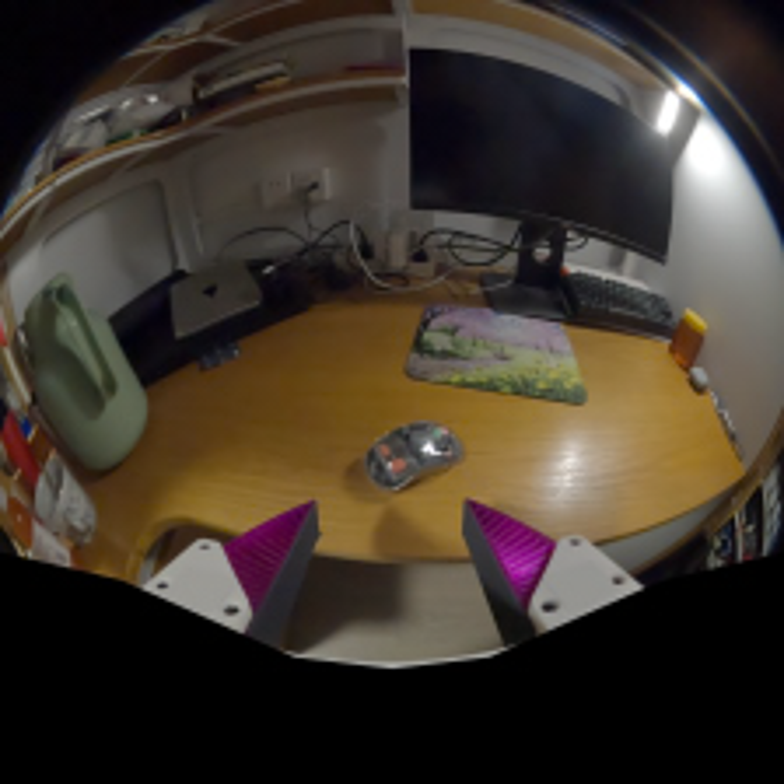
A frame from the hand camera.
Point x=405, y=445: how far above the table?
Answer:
approx. 3.2 centimetres
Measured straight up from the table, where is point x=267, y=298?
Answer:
approx. 4.0 centimetres
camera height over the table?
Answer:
approx. 27.4 centimetres
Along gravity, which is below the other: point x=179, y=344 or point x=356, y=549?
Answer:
point x=356, y=549
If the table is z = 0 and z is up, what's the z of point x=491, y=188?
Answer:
approx. 23.0 centimetres
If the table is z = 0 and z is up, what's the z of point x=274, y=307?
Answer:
approx. 2.6 centimetres
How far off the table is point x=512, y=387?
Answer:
approx. 0.0 centimetres
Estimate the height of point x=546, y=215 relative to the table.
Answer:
approx. 19.9 centimetres
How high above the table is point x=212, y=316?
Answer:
approx. 4.8 centimetres
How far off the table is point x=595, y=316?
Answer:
approx. 2.8 centimetres
